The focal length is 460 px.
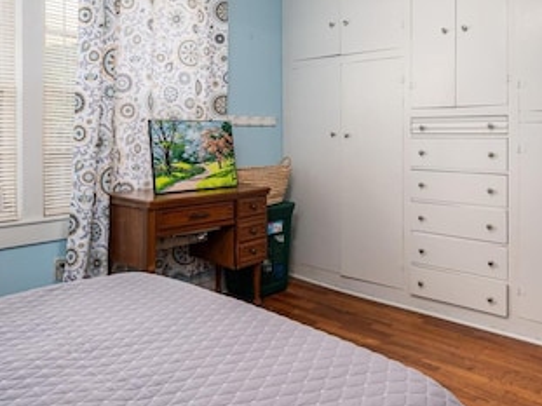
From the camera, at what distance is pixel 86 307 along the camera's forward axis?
65.8 inches

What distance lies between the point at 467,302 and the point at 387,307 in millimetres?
622

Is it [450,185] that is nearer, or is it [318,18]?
[450,185]

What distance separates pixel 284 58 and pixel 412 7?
4.26 ft

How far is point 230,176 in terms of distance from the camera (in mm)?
3403

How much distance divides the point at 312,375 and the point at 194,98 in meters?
2.63

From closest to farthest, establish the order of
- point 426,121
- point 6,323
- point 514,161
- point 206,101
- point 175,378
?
point 175,378 → point 6,323 → point 514,161 → point 426,121 → point 206,101

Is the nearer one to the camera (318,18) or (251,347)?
(251,347)

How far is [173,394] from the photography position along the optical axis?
1.12m

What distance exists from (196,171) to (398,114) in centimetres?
143

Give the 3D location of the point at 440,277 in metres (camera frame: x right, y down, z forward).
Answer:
(1.12, 0.50, 2.97)

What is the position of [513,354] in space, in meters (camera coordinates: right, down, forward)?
(1.34, 0.84, 2.44)

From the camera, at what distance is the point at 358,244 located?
3.48 m

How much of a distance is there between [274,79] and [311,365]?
305cm

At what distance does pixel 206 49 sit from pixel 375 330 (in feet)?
7.42

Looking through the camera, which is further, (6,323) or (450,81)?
(450,81)

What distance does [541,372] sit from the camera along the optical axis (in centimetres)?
223

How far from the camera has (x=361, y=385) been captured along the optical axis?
1067mm

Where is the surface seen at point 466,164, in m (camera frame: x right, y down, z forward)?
(1.24, -0.24, 2.74)

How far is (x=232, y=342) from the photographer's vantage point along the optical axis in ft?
4.38

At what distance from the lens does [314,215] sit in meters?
3.80

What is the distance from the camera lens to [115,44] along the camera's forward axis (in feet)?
9.87

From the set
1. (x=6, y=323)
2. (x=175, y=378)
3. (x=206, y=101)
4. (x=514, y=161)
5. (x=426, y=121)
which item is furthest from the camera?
(x=206, y=101)
